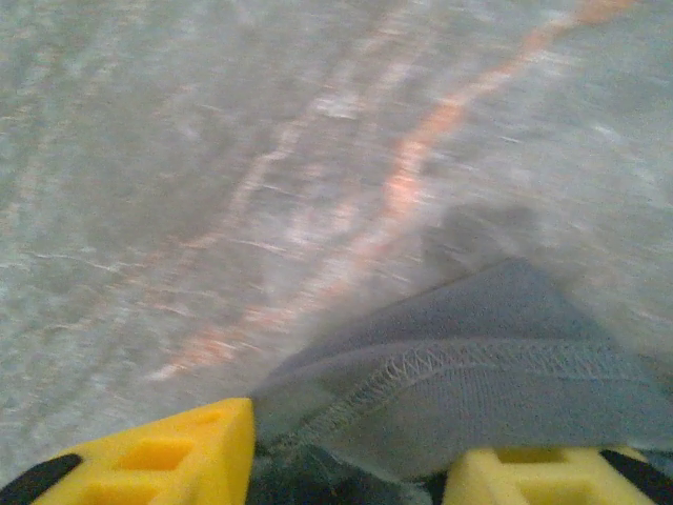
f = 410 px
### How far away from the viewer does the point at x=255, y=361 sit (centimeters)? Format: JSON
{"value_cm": 12.0}

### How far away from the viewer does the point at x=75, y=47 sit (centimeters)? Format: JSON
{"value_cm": 14.0}

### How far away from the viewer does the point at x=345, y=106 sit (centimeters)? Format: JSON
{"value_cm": 11.0}

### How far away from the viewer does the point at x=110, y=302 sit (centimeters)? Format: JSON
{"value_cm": 13.7}

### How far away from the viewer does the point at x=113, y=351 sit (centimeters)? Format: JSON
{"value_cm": 13.7}

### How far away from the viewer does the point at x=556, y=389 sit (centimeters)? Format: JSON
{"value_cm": 7.4}

